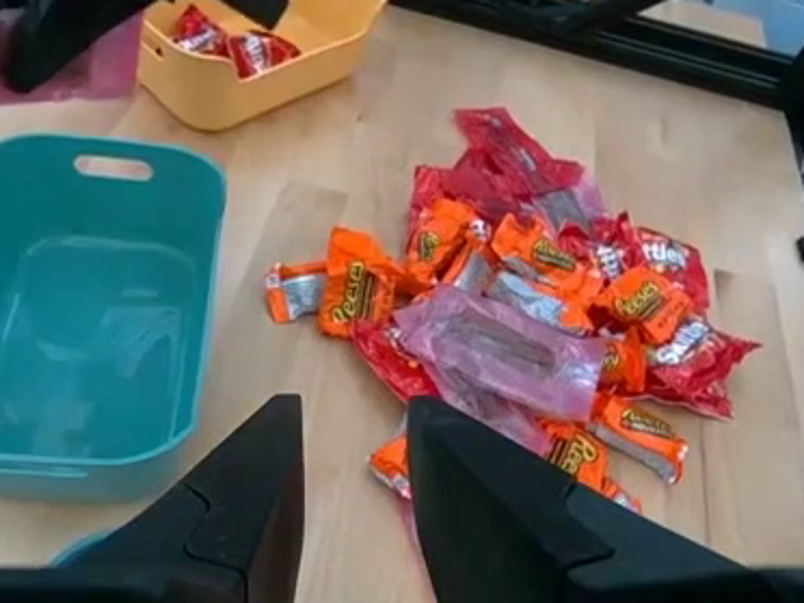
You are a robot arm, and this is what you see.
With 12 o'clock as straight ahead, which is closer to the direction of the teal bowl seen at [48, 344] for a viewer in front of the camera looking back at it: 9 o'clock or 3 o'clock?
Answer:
3 o'clock
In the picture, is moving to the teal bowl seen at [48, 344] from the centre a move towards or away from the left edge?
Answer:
towards
